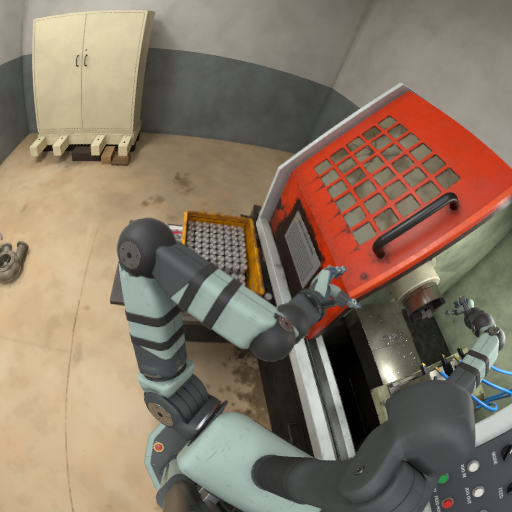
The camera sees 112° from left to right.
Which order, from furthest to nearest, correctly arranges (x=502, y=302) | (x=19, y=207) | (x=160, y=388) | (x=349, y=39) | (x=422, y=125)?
(x=349, y=39) > (x=19, y=207) > (x=502, y=302) > (x=422, y=125) > (x=160, y=388)

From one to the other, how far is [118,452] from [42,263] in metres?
1.389

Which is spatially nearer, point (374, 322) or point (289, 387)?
point (374, 322)

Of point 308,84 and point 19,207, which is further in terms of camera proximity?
point 308,84

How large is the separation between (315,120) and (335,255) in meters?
3.238

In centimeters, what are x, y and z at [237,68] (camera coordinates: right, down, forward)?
(-22.1, -224.0, 255.8)

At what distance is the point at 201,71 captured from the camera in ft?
8.224

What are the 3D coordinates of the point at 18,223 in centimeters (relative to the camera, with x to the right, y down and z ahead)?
(-204.0, -27.9, 157.4)

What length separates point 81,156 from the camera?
2.238 metres

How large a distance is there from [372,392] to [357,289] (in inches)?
14.84

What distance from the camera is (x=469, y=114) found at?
4.143ft

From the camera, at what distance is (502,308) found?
85.5cm

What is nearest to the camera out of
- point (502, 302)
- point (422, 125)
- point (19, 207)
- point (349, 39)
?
point (422, 125)

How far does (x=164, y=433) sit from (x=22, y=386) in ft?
3.098

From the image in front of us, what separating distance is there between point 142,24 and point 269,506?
9.749 ft

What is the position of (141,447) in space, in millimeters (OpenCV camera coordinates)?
(-603, 1009, 1023)

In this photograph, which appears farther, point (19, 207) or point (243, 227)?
point (19, 207)

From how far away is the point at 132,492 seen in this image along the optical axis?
32.91 inches

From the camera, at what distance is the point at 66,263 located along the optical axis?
1548 millimetres

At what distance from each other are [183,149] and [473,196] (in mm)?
3027

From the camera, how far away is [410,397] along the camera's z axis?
0.168 metres

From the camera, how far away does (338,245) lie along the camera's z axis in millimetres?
762

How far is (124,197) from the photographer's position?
2126 millimetres
